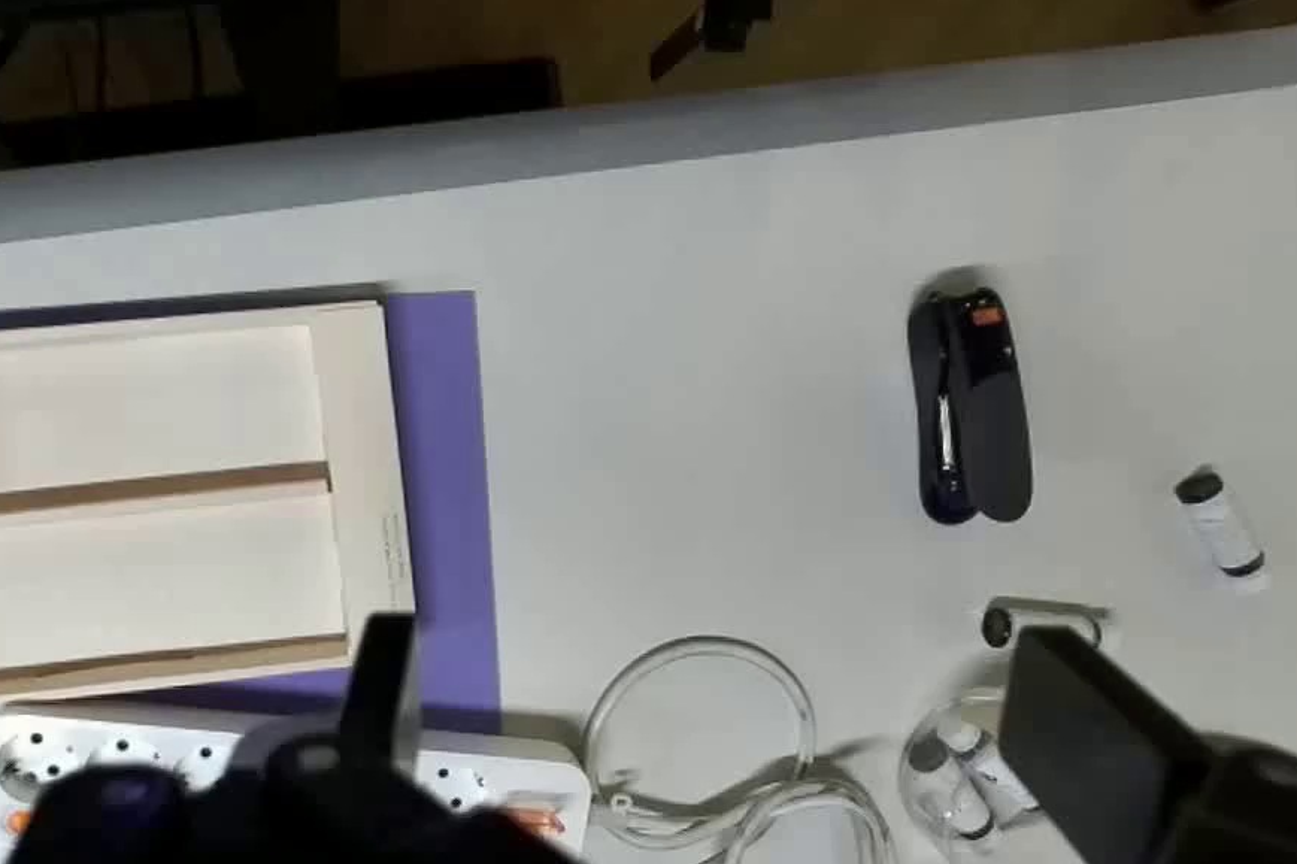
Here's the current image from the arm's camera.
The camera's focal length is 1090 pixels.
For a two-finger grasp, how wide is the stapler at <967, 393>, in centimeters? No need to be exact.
Around 6 centimeters across.

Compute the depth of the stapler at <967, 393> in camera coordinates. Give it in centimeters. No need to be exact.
The stapler at <967, 393> sits about 58 centimeters away.

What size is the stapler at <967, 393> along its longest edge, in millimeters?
About 116 millimeters.

